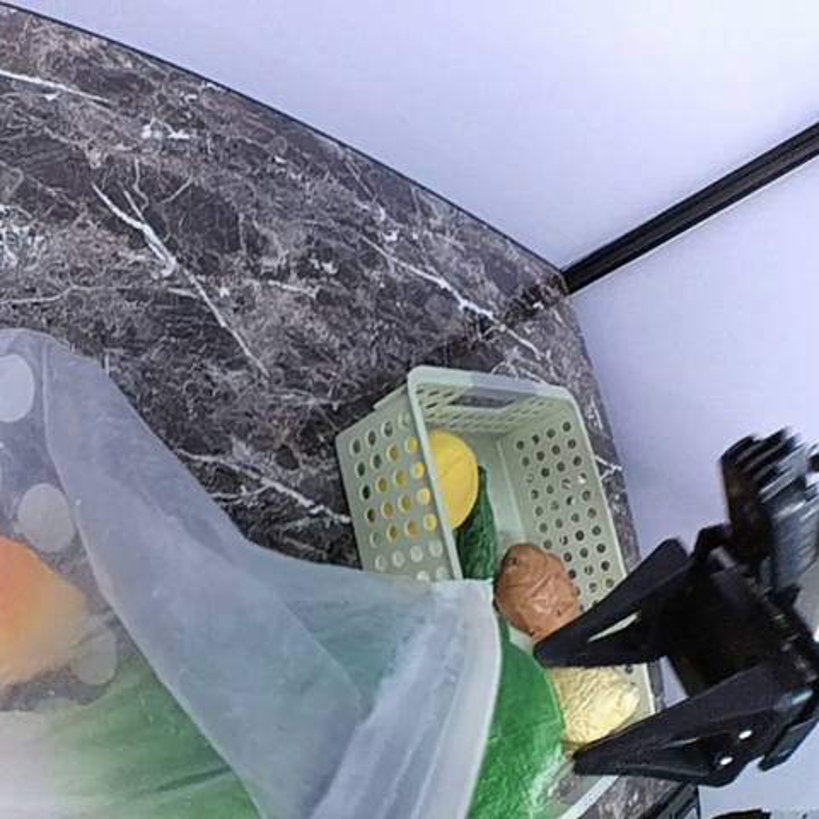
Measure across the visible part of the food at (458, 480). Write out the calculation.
Actual size ≈ 5.4 cm
Edge pixels: (448, 434), (467, 516)
Apparent size = √((467 − 448)² + (516 − 434)²) = 84 px
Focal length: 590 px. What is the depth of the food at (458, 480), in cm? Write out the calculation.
Depth = focal length × actual size ÷ apparent size = 590 × 5.4 ÷ 84 = 37.9 cm
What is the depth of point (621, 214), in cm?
73.6
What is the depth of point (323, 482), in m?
0.369
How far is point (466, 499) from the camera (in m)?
0.368
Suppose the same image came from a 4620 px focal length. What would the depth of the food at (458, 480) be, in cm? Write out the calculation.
Depth = focal length × actual size ÷ apparent size = 4620 × 5.4 ÷ 84 = 297.0 cm
